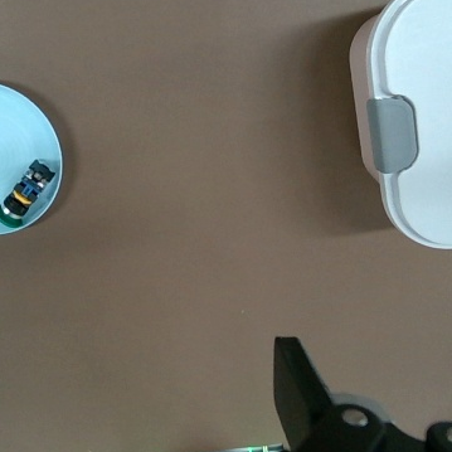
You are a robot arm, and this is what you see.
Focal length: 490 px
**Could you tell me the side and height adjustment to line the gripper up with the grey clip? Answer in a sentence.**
Depth aside, aligning with the grey clip needs a move of 201 mm right and 66 mm up.

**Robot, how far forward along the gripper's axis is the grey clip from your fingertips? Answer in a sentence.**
The approach depth from the fingertips to the grey clip is about 251 mm.

